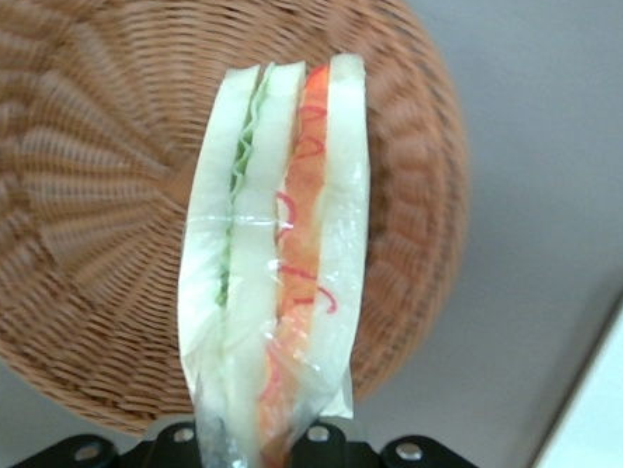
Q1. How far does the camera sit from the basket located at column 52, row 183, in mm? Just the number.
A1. 327

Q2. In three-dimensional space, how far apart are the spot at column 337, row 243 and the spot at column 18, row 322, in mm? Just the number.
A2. 256

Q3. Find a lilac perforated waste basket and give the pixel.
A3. no lilac perforated waste basket visible

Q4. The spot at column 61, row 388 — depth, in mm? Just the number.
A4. 317

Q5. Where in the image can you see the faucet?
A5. can't see any faucet

